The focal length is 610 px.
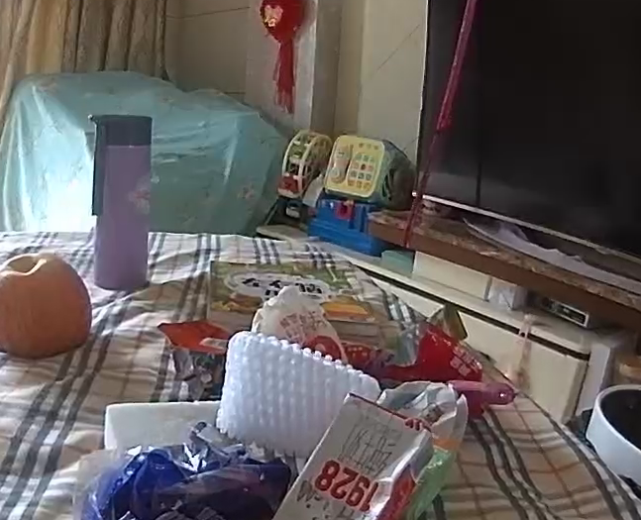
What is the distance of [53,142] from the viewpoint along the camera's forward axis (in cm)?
204.3

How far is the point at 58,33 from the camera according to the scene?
2411mm

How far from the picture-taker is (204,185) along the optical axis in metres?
1.981

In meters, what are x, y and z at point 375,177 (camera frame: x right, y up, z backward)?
(0.176, 0.254, -1.880)

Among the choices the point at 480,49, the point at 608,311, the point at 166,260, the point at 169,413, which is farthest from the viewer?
the point at 480,49

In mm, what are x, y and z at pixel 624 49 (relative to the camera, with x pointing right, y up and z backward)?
(791, 549, -1351)

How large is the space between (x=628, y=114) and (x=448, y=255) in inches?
24.38

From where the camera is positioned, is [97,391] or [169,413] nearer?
[169,413]

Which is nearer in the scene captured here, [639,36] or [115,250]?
[115,250]

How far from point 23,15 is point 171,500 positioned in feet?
8.459

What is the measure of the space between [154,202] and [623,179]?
4.486 ft

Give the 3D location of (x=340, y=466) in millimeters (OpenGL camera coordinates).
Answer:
(11, -95, -277)

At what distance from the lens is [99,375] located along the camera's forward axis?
43.5 cm

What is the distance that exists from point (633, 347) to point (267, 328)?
1.258m

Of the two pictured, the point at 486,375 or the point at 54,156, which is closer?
the point at 486,375

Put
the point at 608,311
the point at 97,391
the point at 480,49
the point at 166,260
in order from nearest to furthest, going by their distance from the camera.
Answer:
1. the point at 97,391
2. the point at 166,260
3. the point at 608,311
4. the point at 480,49

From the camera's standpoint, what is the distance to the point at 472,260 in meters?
1.538

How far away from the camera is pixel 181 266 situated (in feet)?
2.417

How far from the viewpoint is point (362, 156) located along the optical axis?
6.298 ft

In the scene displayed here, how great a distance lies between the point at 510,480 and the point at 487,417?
83mm

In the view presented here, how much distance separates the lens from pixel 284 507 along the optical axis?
267mm

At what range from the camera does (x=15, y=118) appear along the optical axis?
2.211 m

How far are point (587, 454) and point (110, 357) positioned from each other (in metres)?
0.387
